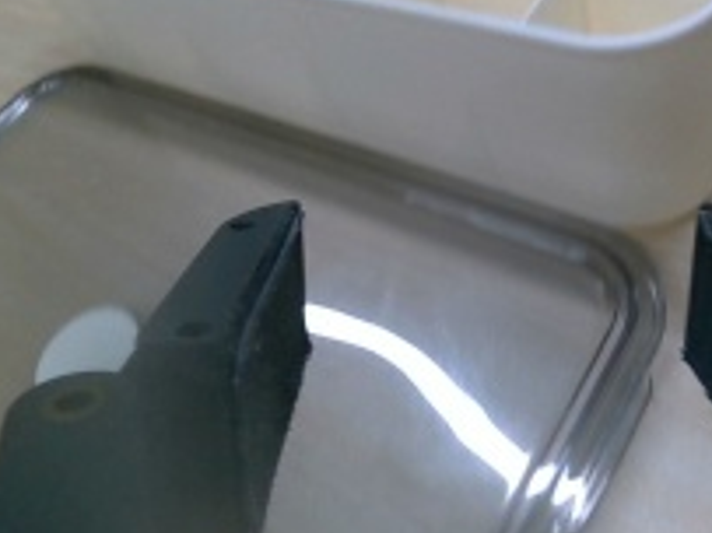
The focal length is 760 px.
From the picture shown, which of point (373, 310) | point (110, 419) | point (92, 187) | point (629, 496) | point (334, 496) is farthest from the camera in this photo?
point (92, 187)

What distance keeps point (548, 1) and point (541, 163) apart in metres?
0.050

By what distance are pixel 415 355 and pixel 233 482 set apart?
0.139 meters

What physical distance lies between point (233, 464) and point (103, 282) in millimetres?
209

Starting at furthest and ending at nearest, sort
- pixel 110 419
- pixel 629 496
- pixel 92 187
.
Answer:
pixel 92 187
pixel 629 496
pixel 110 419

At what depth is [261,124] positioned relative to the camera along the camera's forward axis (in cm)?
28.5

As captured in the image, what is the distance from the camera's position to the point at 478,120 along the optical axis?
0.653ft

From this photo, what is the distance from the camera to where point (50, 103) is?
34.6cm

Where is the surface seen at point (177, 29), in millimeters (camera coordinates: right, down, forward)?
(-60, -81, 260)

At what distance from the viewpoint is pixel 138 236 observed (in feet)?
0.910

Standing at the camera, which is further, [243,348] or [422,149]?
[422,149]

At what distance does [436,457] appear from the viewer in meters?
0.194

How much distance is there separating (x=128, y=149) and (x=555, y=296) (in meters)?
0.185

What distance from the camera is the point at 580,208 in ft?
0.690

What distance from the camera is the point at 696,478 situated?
16.9cm

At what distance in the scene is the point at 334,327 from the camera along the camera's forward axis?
226mm

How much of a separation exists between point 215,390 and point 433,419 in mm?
134

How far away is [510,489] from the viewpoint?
183 millimetres

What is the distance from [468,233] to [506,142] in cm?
3.7

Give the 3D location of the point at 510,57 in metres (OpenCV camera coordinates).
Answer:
(0.035, -0.048, 0.169)

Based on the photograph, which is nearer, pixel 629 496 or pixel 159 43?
pixel 629 496

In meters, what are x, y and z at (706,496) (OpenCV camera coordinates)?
(0.078, 0.051, 0.167)

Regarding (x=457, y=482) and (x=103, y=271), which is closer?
(x=457, y=482)
